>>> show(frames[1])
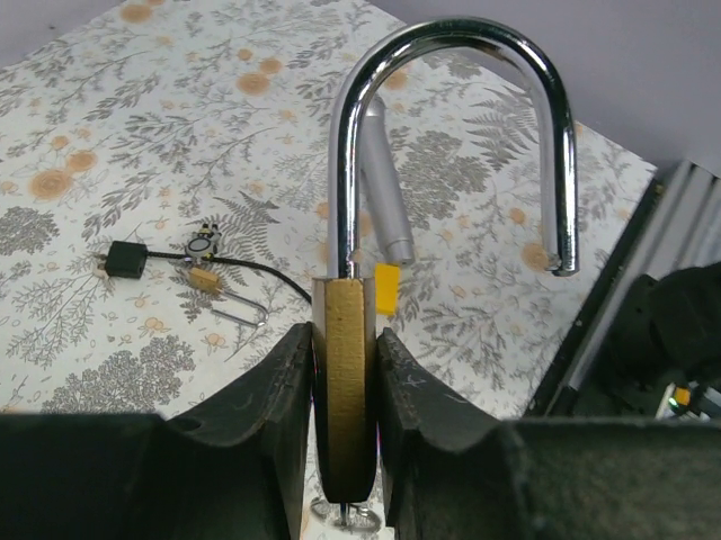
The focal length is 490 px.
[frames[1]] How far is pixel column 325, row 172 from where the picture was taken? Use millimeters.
556

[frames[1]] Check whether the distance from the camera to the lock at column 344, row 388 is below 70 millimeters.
no

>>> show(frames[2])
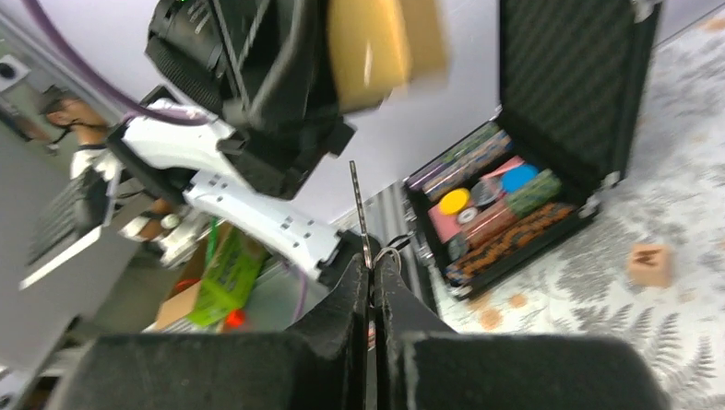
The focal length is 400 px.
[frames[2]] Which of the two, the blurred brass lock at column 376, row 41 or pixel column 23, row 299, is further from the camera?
pixel column 23, row 299

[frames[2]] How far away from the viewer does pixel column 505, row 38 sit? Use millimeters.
619

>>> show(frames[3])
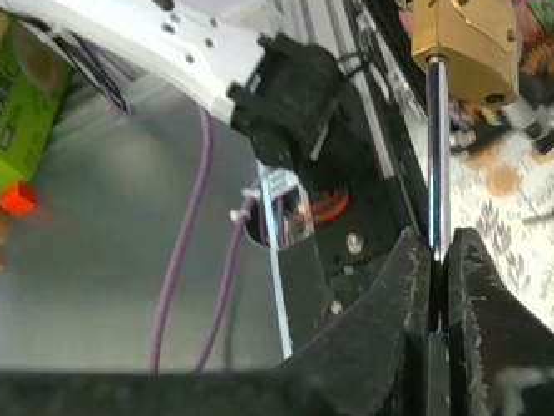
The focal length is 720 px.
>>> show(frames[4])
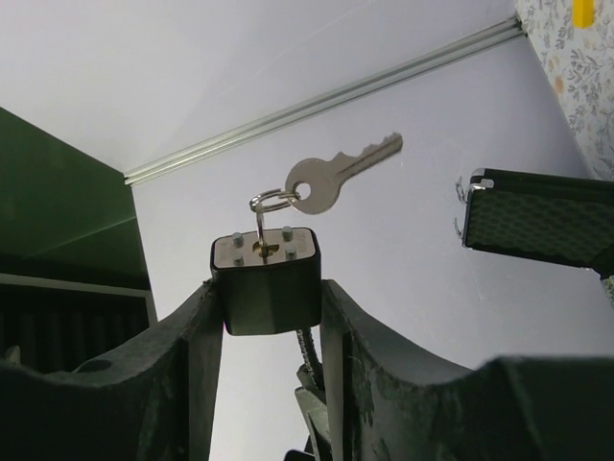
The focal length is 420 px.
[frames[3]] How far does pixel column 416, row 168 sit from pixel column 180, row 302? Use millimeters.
245

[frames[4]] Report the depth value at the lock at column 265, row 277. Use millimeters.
127

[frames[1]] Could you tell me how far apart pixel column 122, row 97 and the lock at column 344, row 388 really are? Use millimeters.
587

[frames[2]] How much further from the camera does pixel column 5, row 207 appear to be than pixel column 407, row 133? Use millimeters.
1248

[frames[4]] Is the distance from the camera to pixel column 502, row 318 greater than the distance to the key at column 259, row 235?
yes

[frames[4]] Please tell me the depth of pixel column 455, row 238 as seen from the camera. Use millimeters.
826

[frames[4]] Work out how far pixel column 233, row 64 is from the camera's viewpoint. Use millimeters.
772

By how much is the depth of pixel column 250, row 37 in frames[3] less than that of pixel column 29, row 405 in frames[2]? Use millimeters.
1153

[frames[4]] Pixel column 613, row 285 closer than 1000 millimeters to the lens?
yes

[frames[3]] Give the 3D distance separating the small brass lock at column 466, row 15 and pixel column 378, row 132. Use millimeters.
515

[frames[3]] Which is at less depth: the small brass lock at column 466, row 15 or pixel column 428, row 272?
pixel column 428, row 272

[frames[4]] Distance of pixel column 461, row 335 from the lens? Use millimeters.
786

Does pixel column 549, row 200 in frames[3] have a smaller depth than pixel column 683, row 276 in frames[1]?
no

